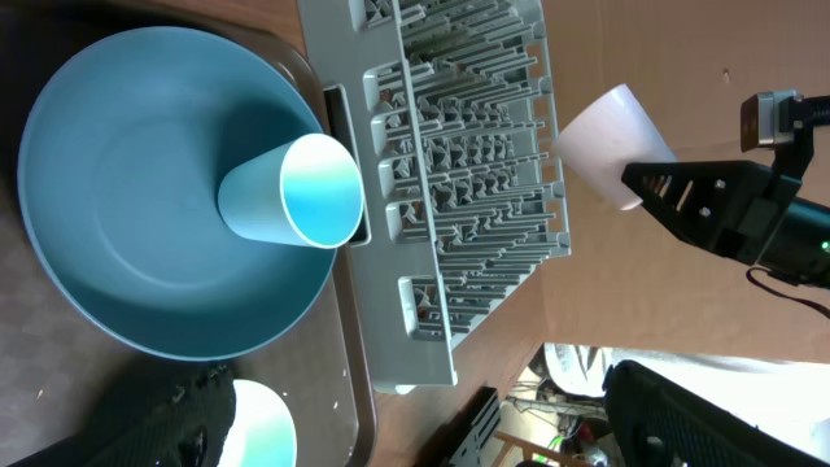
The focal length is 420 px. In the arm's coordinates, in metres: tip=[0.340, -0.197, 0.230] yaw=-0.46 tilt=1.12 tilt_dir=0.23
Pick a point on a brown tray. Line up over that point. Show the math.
Brown tray: at (65, 361)
Where the gripper would land: (35, 332)
Error right in the picture: about 0.014 m
Error up in the picture: about -0.017 m
Picture right, in the arm's axes = (cos(yaw), sin(yaw)) = (cos(-0.46), sin(-0.46)) = (0.896, -0.444)
Picture up, in the arm's axes = (-sin(yaw), cos(yaw)) = (0.444, 0.896)
Move = error right * picture right + error up * picture up = 0.014 * (0.896, -0.444) + (-0.017) * (0.444, 0.896) = (0.005, -0.021) m
New position = tip + move = (0.340, -0.197) + (0.005, -0.021) = (0.345, -0.218) m
Length of the move = sqrt(0.005^2 + (-0.021)^2) = 0.022 m
Lined up already (within 0.02 m)? 0.022 >= 0.02, so no
